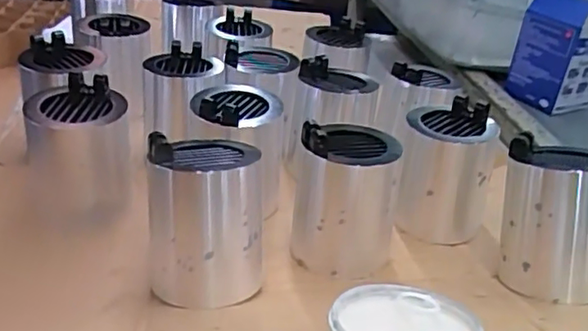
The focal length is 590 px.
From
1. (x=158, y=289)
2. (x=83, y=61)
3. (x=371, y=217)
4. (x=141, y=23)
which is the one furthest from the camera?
(x=141, y=23)

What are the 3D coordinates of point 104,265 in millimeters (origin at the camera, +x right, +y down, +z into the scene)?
(-165, 87, 515)

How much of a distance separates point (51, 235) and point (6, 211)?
0.06m

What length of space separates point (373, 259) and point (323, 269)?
4.7 cm

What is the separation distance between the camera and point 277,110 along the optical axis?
0.56 metres

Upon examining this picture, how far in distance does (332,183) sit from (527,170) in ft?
0.51

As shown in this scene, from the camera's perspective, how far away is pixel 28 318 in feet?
1.42

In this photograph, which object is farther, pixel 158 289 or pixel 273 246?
pixel 273 246

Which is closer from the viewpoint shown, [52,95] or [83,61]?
[52,95]

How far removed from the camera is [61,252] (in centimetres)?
53.4

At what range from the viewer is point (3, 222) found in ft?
1.83

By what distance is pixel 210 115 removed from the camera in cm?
53.4

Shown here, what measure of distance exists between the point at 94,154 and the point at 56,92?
8.4cm

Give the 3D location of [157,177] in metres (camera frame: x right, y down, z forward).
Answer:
(-0.099, 0.009, 0.430)

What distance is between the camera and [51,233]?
1.825 ft

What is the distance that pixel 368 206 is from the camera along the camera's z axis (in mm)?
501

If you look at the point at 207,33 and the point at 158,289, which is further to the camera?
the point at 207,33

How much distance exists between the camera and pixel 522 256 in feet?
1.58

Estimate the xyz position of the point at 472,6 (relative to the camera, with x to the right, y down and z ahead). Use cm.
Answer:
(28.3, -25.2, 93.7)

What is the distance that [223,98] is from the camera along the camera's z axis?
1.921 feet

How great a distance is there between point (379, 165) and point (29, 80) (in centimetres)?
36.3

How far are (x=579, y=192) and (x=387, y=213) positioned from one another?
15.0 cm

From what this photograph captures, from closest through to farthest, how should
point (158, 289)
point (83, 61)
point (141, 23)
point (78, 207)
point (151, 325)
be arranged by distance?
point (151, 325) < point (158, 289) < point (78, 207) < point (83, 61) < point (141, 23)
